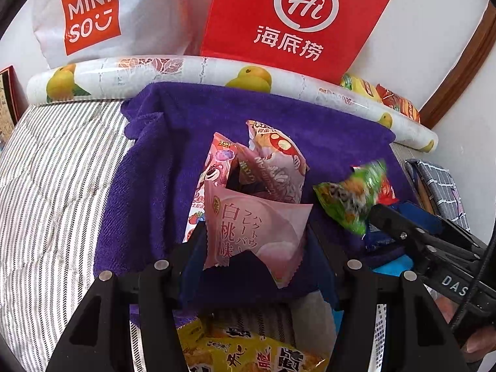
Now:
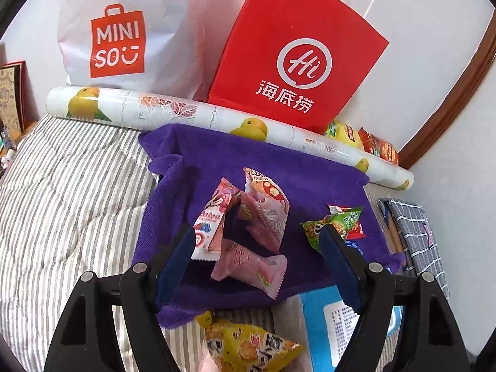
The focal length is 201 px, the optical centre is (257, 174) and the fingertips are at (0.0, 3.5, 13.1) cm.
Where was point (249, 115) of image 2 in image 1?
[247, 63]
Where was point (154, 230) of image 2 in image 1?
[123, 206]
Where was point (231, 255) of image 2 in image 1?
[227, 234]
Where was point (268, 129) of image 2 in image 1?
[272, 77]
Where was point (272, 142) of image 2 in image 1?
[279, 93]
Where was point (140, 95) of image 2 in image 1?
[118, 59]
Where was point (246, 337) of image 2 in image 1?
[249, 358]
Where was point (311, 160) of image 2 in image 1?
[327, 114]
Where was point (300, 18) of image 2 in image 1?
out of view
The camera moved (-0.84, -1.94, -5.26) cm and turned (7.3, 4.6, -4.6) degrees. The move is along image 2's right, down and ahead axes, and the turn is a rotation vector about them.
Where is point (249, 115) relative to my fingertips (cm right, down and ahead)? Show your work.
In image 1: (247, 63)
Lens distortion: too large to triangulate
Depth by eye ≈ 27.4 cm
Right of the camera ≈ -1.1 cm
Down from the camera ≈ -8.4 cm
From the fingertips = (right, down, depth) − fingertips = (-1.1, -8.4, 27.4) − (0.0, 3.5, 13.1) = (-1.1, -11.9, 14.3) cm
Between the fingers? no
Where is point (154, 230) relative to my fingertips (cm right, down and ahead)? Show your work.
In image 1: (123, 206)
Lens distortion: too large to triangulate
Depth by eye ≈ 14.5 cm
Right of the camera ≈ -8.4 cm
Down from the camera ≈ 4.6 cm
From the fingertips = (right, down, depth) − fingertips = (-8.4, 4.6, 14.5) − (0.0, 3.5, 13.1) = (-8.4, 1.1, 1.4) cm
Between the fingers? no
